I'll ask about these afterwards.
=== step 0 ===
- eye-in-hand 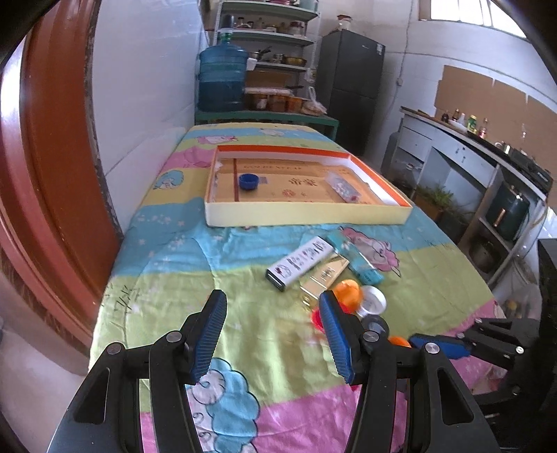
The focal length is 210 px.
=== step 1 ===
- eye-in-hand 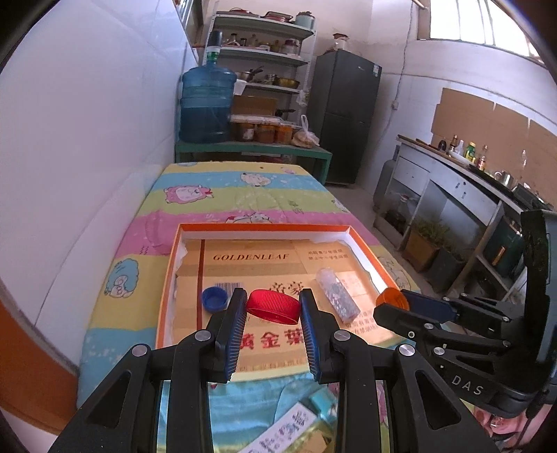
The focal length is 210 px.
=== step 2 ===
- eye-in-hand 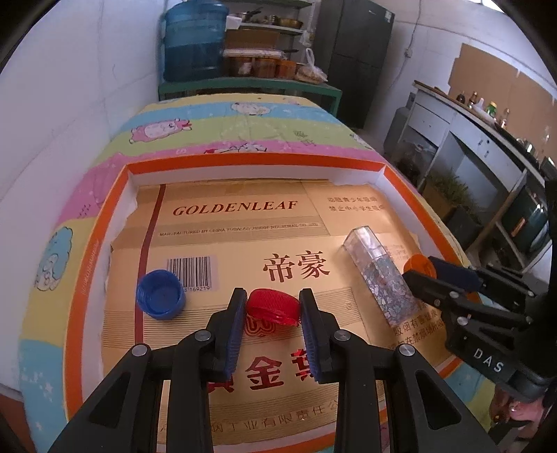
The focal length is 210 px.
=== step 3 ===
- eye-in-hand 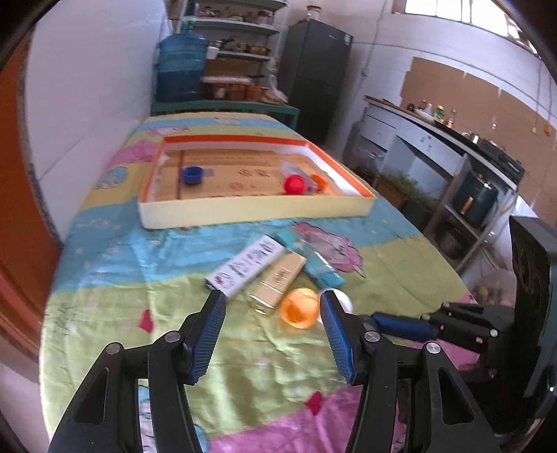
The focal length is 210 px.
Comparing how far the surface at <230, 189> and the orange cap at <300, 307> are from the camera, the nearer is the orange cap at <300, 307>.
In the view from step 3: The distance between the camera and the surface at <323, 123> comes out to 84.6 in.
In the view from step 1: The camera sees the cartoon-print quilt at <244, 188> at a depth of 21.0 in.
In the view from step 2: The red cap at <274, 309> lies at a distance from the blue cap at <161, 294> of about 2.8 in.
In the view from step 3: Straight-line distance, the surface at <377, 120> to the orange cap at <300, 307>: 62.0 in.
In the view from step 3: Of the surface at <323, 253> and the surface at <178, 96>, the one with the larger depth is the surface at <178, 96>.
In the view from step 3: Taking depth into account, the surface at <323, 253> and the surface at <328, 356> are 4.4 in apart.
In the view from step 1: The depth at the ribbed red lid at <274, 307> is 4.2 in.
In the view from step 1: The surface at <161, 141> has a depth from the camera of 23.9 in.
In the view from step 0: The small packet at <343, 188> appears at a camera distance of 12.9 in.
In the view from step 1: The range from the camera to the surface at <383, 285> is 11.5 in.
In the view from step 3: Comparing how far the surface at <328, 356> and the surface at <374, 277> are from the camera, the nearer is the surface at <328, 356>.
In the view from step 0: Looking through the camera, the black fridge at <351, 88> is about 67.3 in away.
